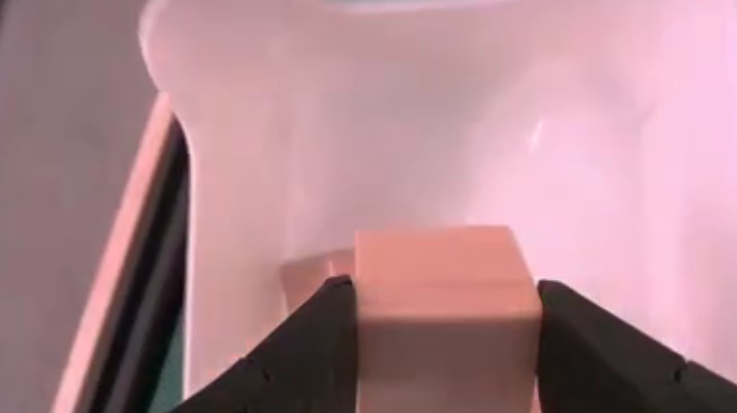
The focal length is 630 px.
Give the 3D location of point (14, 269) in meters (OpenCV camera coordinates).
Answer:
(-0.729, 0.131, 1.305)

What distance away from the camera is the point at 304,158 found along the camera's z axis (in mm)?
229

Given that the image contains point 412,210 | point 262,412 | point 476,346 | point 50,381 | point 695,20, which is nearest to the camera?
point 262,412

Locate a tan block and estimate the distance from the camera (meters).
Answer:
(437,333), 0.100 meters

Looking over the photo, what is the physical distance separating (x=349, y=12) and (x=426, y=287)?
0.11m

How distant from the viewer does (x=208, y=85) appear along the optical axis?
0.18 metres

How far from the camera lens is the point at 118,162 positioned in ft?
4.14

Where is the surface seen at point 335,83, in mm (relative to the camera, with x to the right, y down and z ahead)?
(-11, -44, 224)

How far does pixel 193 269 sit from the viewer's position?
0.583ft

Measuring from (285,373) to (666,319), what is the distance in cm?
15.7

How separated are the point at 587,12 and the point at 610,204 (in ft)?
0.21

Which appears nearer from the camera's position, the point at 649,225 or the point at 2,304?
the point at 649,225

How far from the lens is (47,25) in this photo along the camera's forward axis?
4.374 ft

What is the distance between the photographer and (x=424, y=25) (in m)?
0.19

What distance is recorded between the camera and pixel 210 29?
0.565 ft

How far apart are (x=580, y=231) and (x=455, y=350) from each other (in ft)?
0.38

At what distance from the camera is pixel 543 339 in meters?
0.10

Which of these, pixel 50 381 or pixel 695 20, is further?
pixel 50 381
